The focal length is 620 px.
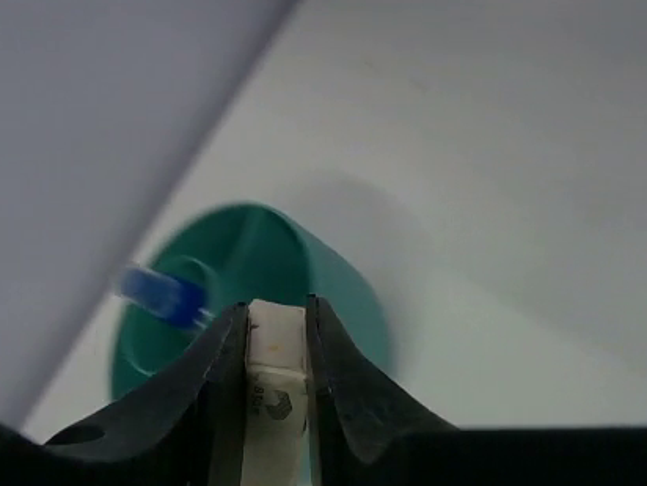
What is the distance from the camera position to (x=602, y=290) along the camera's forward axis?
1.013ft

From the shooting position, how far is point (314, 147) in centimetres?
46.6

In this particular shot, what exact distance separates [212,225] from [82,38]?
22.5 cm

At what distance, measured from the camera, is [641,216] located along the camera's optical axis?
12.30 inches

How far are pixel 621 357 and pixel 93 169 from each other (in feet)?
1.371

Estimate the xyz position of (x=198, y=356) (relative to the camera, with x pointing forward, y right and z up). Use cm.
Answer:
(10.7, -2.2, -2.0)

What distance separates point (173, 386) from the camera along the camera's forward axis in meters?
0.092

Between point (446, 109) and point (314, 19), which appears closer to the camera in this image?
point (446, 109)

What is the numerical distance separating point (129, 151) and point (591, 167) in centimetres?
36.9

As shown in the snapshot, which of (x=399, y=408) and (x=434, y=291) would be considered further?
(x=434, y=291)

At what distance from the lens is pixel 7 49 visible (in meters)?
0.441

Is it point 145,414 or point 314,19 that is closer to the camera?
point 145,414

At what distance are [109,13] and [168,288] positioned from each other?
0.297 metres

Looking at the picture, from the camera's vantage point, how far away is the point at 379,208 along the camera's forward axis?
16.10 inches

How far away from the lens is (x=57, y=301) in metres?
0.542

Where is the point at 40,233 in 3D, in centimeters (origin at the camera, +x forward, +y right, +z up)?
(51.0, -23.8, 0.8)

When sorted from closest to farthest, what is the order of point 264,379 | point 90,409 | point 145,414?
point 145,414 < point 264,379 < point 90,409

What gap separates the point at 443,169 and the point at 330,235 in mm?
87

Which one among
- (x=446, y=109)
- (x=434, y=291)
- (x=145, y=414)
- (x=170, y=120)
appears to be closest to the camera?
(x=145, y=414)

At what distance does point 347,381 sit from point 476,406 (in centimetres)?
24.5

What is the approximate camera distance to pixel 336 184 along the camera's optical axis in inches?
17.24

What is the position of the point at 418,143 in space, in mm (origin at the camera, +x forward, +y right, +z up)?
(411, 62, 65)

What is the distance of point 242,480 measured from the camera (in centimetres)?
13.5
